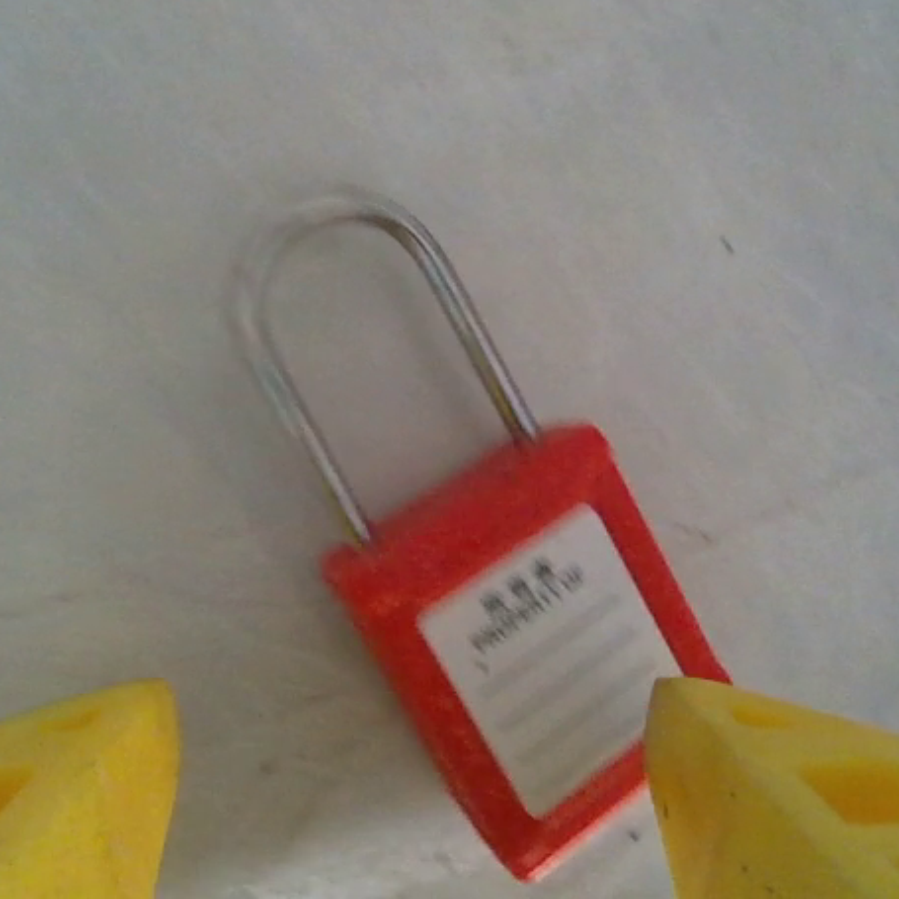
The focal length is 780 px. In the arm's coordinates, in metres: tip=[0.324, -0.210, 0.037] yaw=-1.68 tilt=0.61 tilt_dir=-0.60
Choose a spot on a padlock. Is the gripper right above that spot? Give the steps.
Padlock: pixel (520, 611)
Where the gripper would land: (411, 720)
Offset right in the image ≈ 0.014 m
Offset up in the image ≈ 0.013 m
Image right, in the arm's axes = (cos(yaw), sin(yaw)) = (cos(-1.68), sin(-1.68)) = (-0.109, -0.994)
Image up, in the arm's axes = (-sin(yaw), cos(yaw)) = (0.994, -0.109)
Move = offset right × image right + offset up × image up = 0.014 × (-0.109, -0.994) + 0.013 × (0.994, -0.109) = (0.011, -0.015) m
New position = tip + move = (0.324, -0.210) + (0.011, -0.015) = (0.335, -0.225) m
Distance to move = √(0.011² + (-0.015)²) = 0.019 m
Lined up (within 0.02 m)? 0.019 < 0.02, so yes
